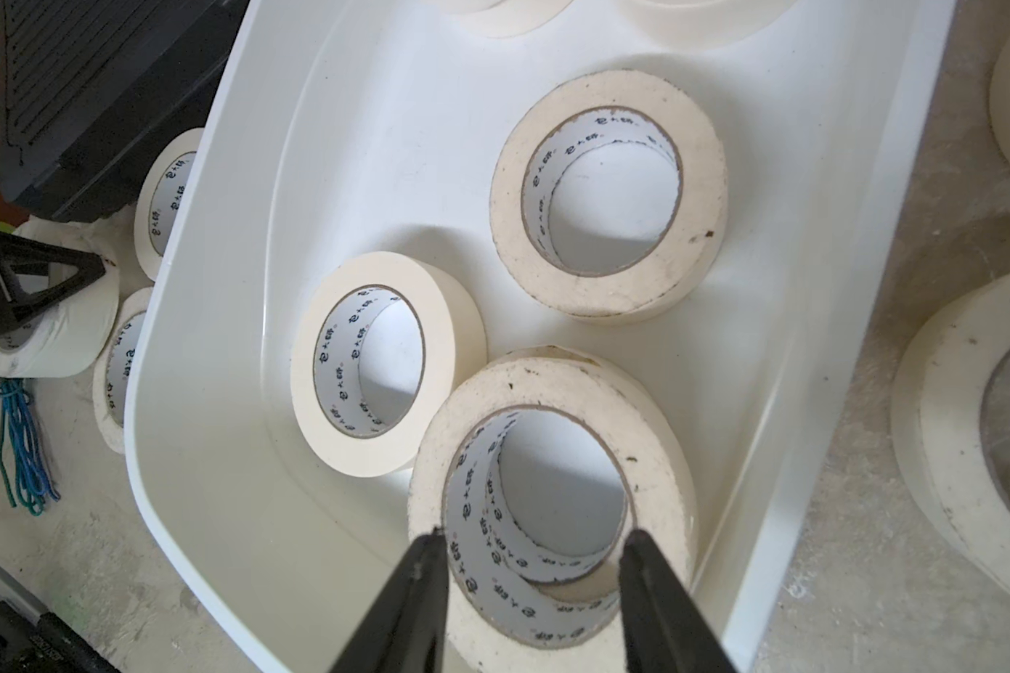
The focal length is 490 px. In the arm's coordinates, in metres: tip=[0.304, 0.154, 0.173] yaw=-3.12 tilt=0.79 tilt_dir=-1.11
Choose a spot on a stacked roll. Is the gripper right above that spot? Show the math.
Stacked roll: at (659, 451)
Spot straight below the gripper: (628, 490)
Gap right in the picture ≈ 0.011 m
Gap up in the picture ≈ 0.013 m
Picture right, in the arm's axes = (cos(yaw), sin(yaw)) = (cos(-3.12), sin(-3.12)) = (-1.000, -0.022)
Picture up, in the arm's axes = (-sin(yaw), cos(yaw)) = (0.022, -1.000)
Move = gap right × picture right + gap up × picture up = 0.011 × (-1.000, -0.022) + 0.013 × (0.022, -1.000) = (-0.011, -0.013) m
New position = tip + move = (0.304, 0.154) + (-0.011, -0.013) = (0.293, 0.141) m
Distance to move = √((-0.011)² + (-0.013)²) = 0.017 m
Lined up (within 0.02 m)? 0.017 < 0.02, so yes
